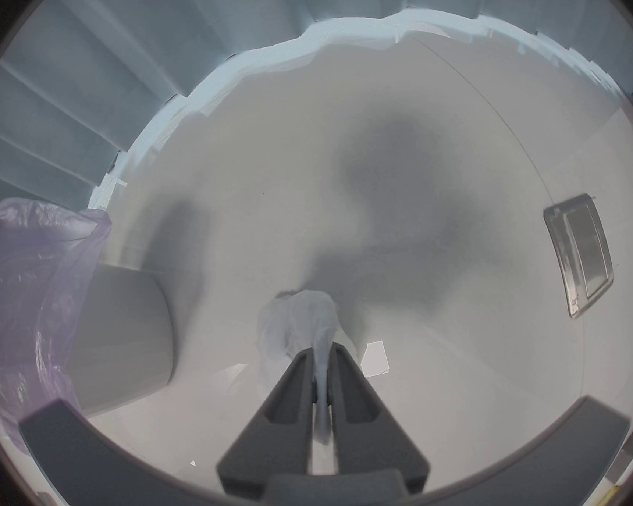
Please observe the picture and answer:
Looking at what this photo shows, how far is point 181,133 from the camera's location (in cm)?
29.4

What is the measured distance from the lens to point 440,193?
146mm

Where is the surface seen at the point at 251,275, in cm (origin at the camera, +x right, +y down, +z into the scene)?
(-6.5, 2.2, 18.4)

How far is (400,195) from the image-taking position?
15.6 centimetres

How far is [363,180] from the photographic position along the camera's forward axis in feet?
0.55

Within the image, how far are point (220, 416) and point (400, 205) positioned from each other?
0.30 m

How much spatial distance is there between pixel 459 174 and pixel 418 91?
0.419ft

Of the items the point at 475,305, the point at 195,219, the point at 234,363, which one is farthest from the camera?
the point at 195,219

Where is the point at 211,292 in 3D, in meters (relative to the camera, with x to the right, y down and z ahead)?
(-0.118, 0.044, 0.195)

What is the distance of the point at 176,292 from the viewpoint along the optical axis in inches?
8.41

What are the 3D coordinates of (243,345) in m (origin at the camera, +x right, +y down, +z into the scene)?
(-0.074, 0.092, 0.173)

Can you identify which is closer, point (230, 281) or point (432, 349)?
point (432, 349)

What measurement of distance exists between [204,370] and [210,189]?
0.738 feet

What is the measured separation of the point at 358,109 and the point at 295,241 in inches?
6.76

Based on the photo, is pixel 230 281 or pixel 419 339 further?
pixel 230 281

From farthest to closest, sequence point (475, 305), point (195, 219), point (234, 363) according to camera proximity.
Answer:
point (195, 219), point (234, 363), point (475, 305)

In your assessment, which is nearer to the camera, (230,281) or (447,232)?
(447,232)

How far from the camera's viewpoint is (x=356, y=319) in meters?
0.15

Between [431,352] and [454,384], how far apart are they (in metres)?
0.04

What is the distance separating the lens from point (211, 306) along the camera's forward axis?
192 millimetres

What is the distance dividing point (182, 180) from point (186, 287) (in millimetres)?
171

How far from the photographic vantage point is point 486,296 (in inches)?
4.75

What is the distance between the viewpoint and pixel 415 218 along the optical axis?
0.15 metres
